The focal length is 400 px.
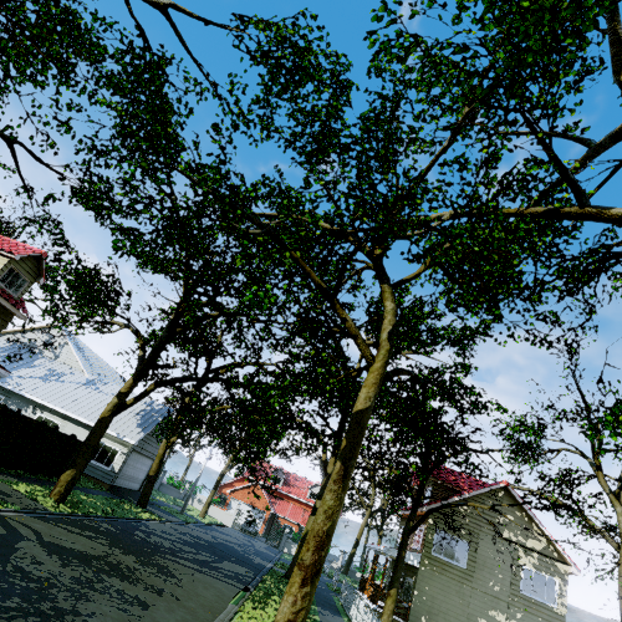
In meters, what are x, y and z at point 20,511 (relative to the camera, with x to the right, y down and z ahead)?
(-8.87, 6.10, 12.01)

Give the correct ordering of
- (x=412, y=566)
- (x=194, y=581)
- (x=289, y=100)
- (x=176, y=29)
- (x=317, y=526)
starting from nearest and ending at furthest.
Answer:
(x=317, y=526) < (x=176, y=29) < (x=194, y=581) < (x=289, y=100) < (x=412, y=566)

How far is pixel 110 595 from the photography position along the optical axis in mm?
8708

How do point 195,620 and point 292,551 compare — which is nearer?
point 195,620

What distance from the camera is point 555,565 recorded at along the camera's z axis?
23897mm

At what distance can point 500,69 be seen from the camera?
11.3 m

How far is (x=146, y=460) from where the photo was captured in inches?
1198

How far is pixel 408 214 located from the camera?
11.4 meters

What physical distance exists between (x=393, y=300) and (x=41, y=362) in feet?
101

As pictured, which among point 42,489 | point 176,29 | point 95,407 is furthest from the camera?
point 95,407

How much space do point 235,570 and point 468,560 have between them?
13.8m

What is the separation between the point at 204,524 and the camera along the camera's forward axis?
1397 inches

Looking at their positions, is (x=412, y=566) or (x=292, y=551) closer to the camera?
(x=412, y=566)

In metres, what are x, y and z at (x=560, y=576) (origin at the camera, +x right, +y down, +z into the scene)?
(14.20, 15.13, 23.65)

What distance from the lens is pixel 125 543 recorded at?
46.7 feet

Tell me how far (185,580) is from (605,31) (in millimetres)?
26559

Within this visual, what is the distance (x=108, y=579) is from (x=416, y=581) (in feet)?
64.2

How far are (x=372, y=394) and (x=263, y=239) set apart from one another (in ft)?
23.9

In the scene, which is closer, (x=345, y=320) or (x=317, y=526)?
(x=317, y=526)

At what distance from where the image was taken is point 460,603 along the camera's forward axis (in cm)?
2289

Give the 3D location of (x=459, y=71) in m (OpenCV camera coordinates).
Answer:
(4.77, -7.74, 12.79)

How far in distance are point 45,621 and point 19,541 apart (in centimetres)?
411

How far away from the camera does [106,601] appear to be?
828 centimetres
